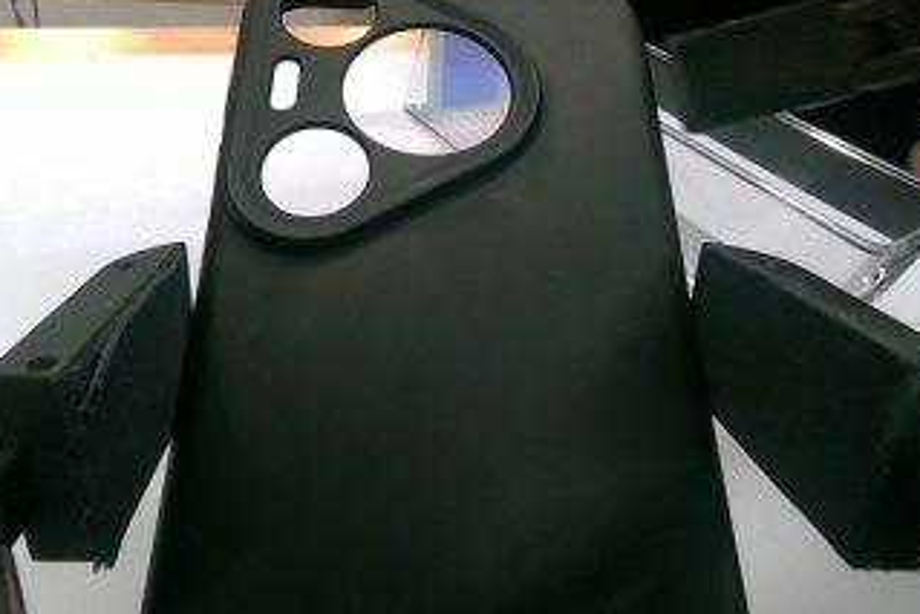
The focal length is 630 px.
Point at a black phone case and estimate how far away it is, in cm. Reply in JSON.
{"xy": [448, 462], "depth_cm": 8.3}
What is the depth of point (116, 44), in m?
0.431
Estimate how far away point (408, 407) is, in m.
0.085
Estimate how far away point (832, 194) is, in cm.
28.6
